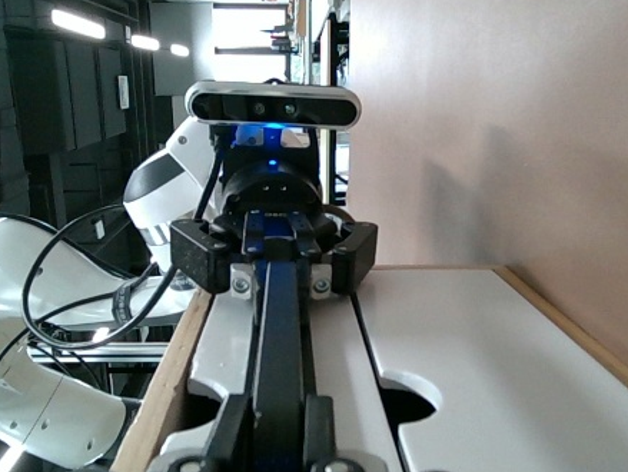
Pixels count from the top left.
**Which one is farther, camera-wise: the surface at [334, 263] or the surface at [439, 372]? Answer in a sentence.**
The surface at [334, 263] is more distant.

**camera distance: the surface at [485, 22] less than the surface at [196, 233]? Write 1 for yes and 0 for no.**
0

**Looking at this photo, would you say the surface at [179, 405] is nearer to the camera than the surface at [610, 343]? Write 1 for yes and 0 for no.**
1

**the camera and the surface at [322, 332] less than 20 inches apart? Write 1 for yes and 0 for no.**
1

